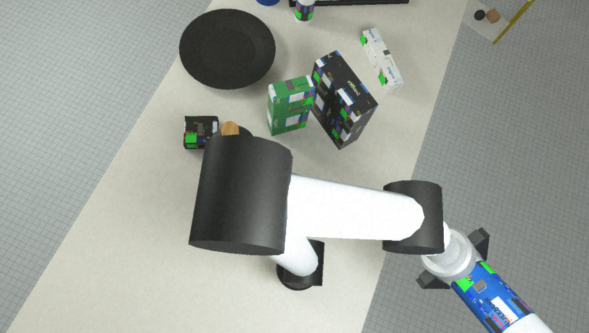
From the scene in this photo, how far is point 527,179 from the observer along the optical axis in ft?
6.328

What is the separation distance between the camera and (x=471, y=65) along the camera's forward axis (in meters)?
2.121

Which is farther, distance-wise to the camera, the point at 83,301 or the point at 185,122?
the point at 185,122

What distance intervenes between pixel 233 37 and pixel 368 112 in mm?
472

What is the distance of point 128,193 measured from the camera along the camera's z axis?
36.25 inches

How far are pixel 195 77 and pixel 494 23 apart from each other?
1922mm

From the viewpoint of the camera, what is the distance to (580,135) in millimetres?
2036

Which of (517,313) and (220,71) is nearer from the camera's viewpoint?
(517,313)

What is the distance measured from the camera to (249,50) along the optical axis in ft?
3.515

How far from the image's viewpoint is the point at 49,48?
1.939m

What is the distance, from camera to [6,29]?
76.84 inches

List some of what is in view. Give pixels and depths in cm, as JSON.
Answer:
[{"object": "box", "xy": [289, 104], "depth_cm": 86.0}, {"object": "plate", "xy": [227, 48], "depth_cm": 106.7}]

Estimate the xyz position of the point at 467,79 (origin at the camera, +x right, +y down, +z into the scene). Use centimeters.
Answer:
(92.3, -46.4, 209.0)

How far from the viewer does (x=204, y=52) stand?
1.057 meters

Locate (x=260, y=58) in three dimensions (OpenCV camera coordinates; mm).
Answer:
(-93, -292, 1060)

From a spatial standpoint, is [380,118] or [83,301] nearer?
[83,301]

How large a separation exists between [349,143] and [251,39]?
40.1cm

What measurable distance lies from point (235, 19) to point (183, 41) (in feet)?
0.526
